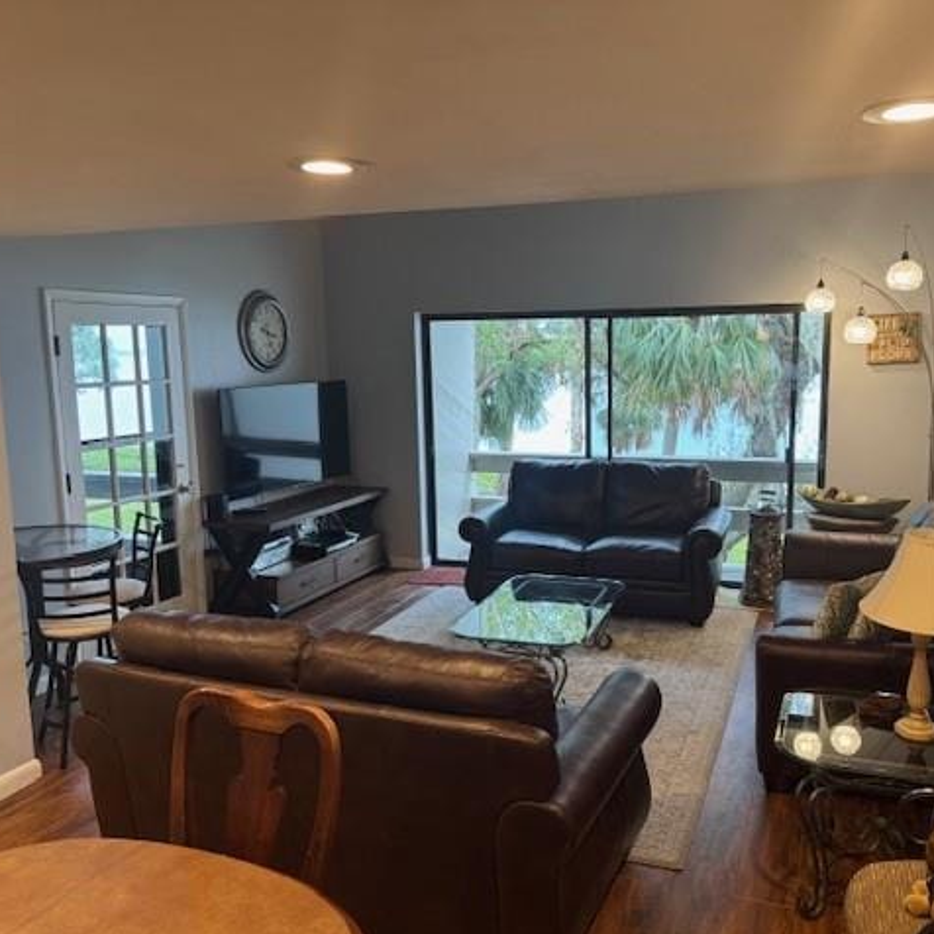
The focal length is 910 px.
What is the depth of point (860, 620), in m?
3.371
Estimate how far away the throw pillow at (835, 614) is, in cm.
346.4
